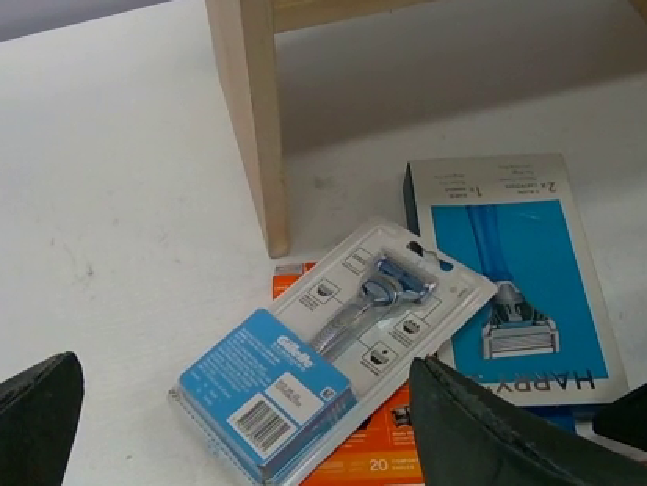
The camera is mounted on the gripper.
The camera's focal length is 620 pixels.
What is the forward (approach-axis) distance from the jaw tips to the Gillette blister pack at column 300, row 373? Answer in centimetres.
around 10.7 centimetres
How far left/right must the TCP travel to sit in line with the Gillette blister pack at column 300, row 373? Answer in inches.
right: 0.9 inches
